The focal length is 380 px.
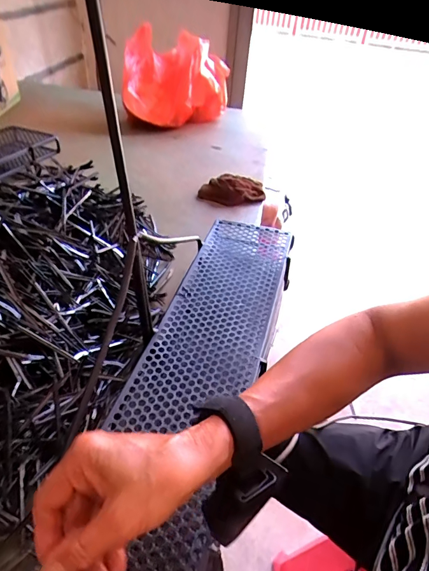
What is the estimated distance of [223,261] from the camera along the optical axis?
0.607 metres

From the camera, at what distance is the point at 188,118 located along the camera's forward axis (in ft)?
3.700

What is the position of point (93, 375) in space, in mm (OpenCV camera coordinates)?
(-119, 88, 372)

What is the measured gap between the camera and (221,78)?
1.135m

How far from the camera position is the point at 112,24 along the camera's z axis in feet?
4.387

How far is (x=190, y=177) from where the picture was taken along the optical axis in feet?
3.104

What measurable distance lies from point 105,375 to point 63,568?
0.933ft

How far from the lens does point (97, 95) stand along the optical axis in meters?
1.146

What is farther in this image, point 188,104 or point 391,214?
point 188,104

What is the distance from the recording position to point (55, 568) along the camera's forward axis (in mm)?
223

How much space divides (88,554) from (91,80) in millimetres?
1940

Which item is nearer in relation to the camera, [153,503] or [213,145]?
[153,503]

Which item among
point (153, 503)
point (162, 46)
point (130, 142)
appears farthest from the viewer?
point (162, 46)

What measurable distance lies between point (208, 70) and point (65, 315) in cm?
94.8

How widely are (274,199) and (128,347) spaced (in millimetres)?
782

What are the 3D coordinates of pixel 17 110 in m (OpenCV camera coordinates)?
(-0.643, -0.572, 1.238)

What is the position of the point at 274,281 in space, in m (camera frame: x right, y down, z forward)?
(0.091, -0.006, 0.583)

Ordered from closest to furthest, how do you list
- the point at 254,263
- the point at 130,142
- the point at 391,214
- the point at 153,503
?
the point at 153,503 < the point at 391,214 < the point at 254,263 < the point at 130,142

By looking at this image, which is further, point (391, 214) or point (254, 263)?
point (254, 263)

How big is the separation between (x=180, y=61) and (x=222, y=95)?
0.508ft

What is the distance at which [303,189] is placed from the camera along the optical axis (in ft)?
3.479

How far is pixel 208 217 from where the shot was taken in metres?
0.844
